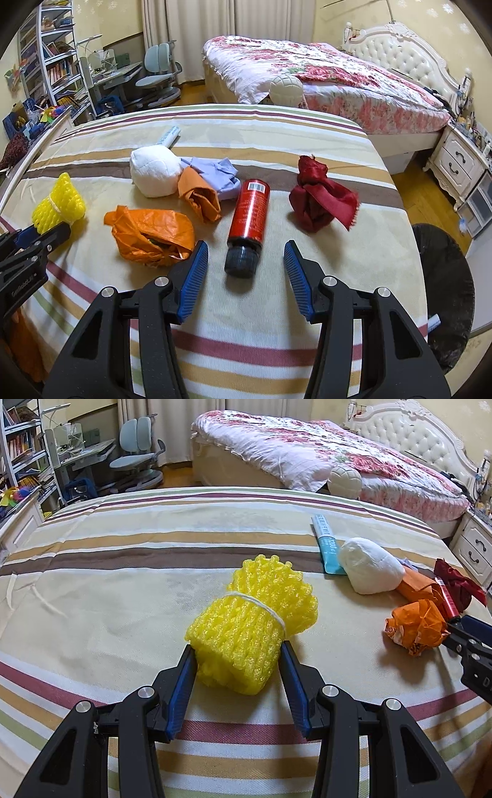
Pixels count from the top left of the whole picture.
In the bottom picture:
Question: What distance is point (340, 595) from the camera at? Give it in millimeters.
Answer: about 169 mm

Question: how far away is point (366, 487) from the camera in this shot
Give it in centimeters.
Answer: about 52.2 cm

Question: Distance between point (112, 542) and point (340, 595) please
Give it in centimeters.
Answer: about 23.8 cm

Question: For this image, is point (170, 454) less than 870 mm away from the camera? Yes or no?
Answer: no

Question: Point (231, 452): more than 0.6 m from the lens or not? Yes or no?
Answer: yes

